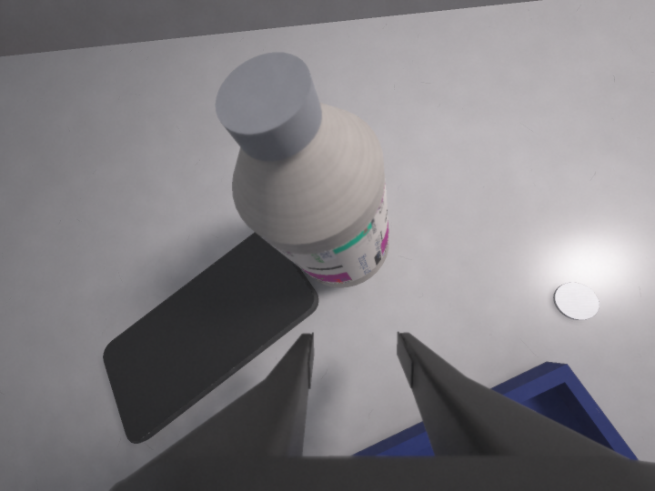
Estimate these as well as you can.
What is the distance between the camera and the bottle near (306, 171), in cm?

around 9.6 centimeters

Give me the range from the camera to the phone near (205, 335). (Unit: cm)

around 20.0 centimeters

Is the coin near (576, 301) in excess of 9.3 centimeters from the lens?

yes

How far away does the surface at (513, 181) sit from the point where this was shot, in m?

around 0.195 meters

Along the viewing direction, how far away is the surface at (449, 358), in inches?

around 6.7 inches

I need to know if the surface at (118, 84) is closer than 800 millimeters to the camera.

yes

